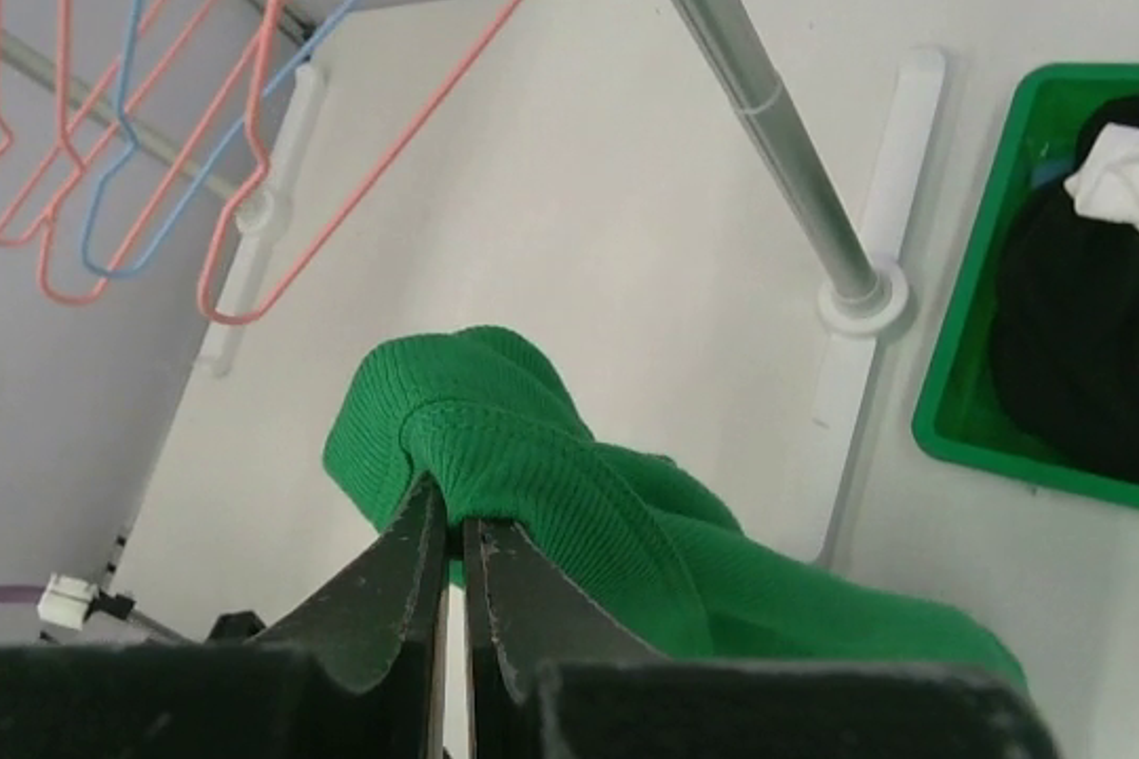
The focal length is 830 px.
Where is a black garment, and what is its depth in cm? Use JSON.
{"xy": [1072, 338], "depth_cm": 41.4}
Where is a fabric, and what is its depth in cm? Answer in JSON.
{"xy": [1114, 184], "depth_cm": 39.9}
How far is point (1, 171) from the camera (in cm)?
79.3
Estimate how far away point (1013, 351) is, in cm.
44.2
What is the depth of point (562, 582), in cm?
9.1
